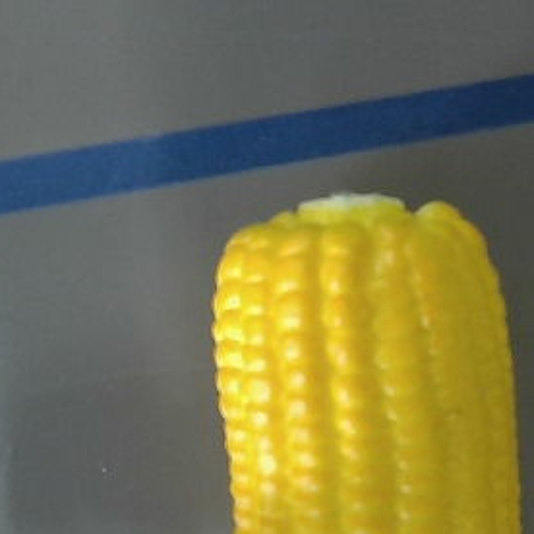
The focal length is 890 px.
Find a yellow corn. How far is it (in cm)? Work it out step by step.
Location: (364, 370)
Endpoints: (233, 489), (517, 471)
Apparent span = sqrt((517 - 233)**2 + (489 - 471)**2) = 285 px
True span ~ 4.8 cm
Depth = focal length * true span / apparent span = 890 * 4.8 / 285 = 15.0 cm
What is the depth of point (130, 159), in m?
0.171
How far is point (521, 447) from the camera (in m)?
0.191
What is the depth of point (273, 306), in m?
0.140
